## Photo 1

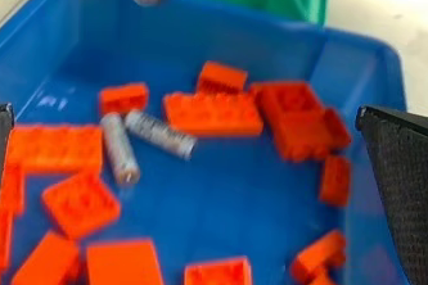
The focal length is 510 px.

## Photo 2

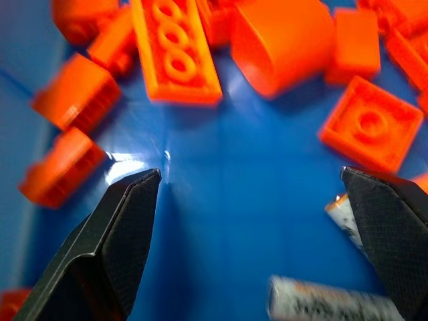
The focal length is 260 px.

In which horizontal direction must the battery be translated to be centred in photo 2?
left

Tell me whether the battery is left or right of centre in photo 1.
left

